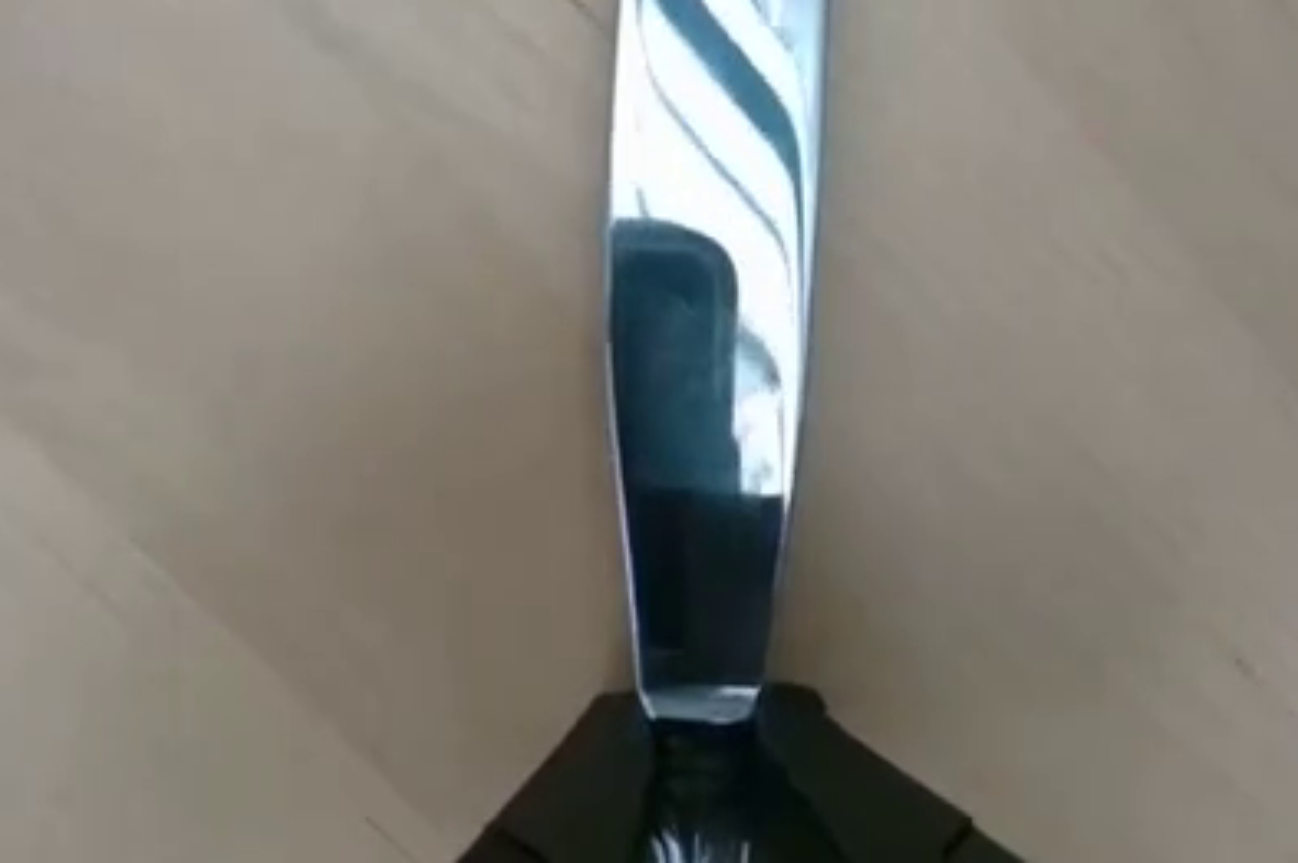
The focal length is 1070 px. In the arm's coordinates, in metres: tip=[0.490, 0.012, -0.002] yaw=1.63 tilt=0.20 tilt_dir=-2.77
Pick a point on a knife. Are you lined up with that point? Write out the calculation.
Knife: at (700, 370)
Spot straight below the gripper: (703, 735)
Gap right in the picture ≈ -0.001 m
Gap up in the picture ≈ 0.037 m
Picture right, in the arm's axes = (cos(yaw), sin(yaw)) = (cos(1.63), sin(1.63)) = (-0.059, 0.998)
Picture up, in the arm's axes = (-sin(yaw), cos(yaw)) = (-0.998, -0.059)
Move = gap right × picture right + gap up × picture up = -0.001 × (-0.059, 0.998) + 0.037 × (-0.998, -0.059) = (-0.037, -0.003) m
Target = tip + move = (0.490, 0.012) + (-0.037, -0.003) = (0.453, 0.009) m
Length of the move = √((-0.037)² + (-0.003)²) = 0.037 m
Lined up (within 0.02 m)? 0.037 ≥ 0.02, so no
